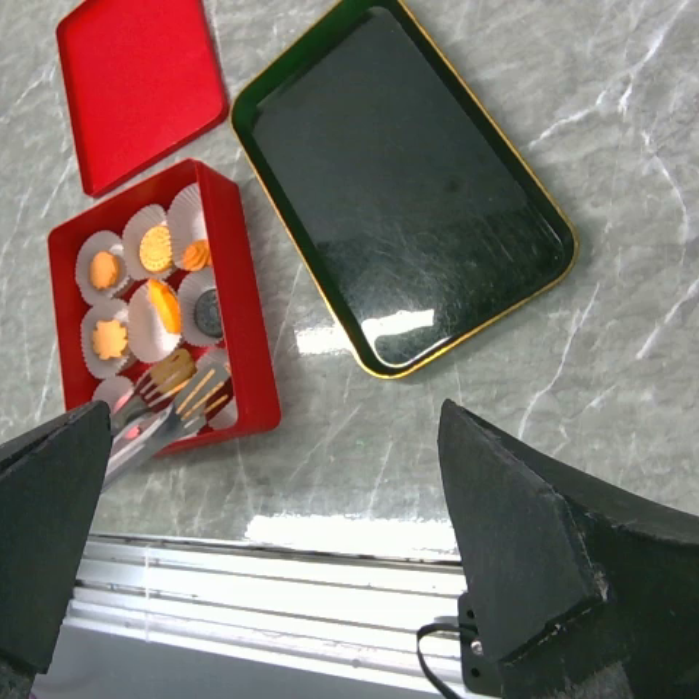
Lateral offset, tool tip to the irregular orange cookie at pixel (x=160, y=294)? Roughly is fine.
left: 0.12 m
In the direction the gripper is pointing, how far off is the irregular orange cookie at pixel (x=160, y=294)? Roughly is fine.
0.31 m
